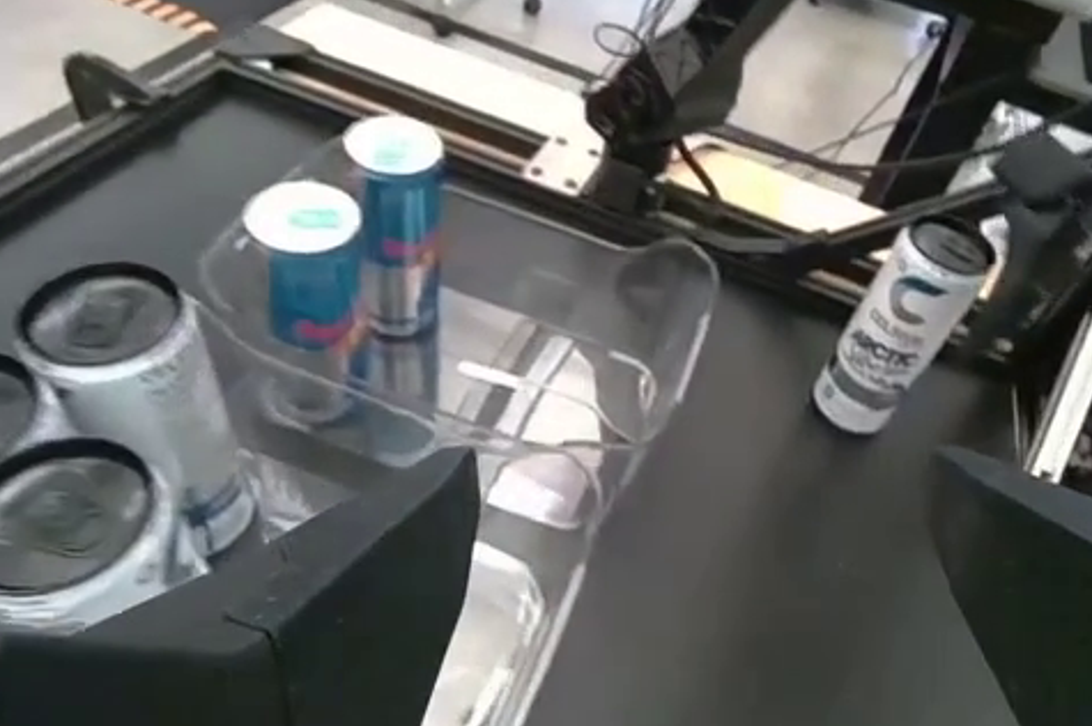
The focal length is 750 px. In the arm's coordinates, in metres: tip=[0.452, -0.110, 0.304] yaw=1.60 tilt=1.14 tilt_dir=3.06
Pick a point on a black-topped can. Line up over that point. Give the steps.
Black-topped can: at (67, 541)
Spot straight below the gripper: below the image
Gap right in the image ≈ -0.153 m
Gap up in the image ≈ 0.050 m
Image right, in the arm's axes = (cos(yaw), sin(yaw)) = (cos(1.60), sin(1.60)) = (-0.029, 1.000)
Image up, in the arm's axes = (-sin(yaw), cos(yaw)) = (-1.000, -0.029)
Move = gap right × image right + gap up × image up = -0.153 × (-0.029, 1.000) + 0.050 × (-1.000, -0.029) = (-0.046, -0.154) m
Goal = tip + move = (0.452, -0.110) + (-0.046, -0.154) = (0.406, -0.264) m
Length of the move = √((-0.046)² + (-0.154)²) = 0.161 m
Lined up before the move (within 0.02 m)? 0.161 ≥ 0.02, so no
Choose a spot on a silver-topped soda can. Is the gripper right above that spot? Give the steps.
Silver-topped soda can: at (113, 345)
Spot straight below the gripper: below the image
Gap right in the image ≈ -0.179 m
Gap up in the image ≈ 0.131 m
Image right, in the arm's axes = (cos(yaw), sin(yaw)) = (cos(1.60), sin(1.60)) = (-0.029, 1.000)
Image up, in the arm's axes = (-sin(yaw), cos(yaw)) = (-1.000, -0.029)
Move = gap right × image right + gap up × image up = -0.179 × (-0.029, 1.000) + 0.131 × (-1.000, -0.029) = (-0.126, -0.183) m
Goal = tip + move = (0.452, -0.110) + (-0.126, -0.183) = (0.326, -0.293) m
Length of the move = √((-0.126)² + (-0.183)²) = 0.222 m
Lined up (within 0.02 m)? 0.222 ≥ 0.02, so no
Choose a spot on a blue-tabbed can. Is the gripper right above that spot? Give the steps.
Blue-tabbed can: at (394, 143)
Spot straight below the gripper: below the image
Gap right in the image ≈ -0.119 m
Gap up in the image ≈ 0.317 m
Image right, in the arm's axes = (cos(yaw), sin(yaw)) = (cos(1.60), sin(1.60)) = (-0.029, 1.000)
Image up, in the arm's axes = (-sin(yaw), cos(yaw)) = (-1.000, -0.029)
Move = gap right × image right + gap up × image up = -0.119 × (-0.029, 1.000) + 0.317 × (-1.000, -0.029) = (-0.314, -0.128) m
Goal = tip + move = (0.452, -0.110) + (-0.314, -0.128) = (0.138, -0.238) m
Length of the move = √((-0.314)² + (-0.128)²) = 0.339 m
Lined up (within 0.02 m)? 0.339 ≥ 0.02, so no
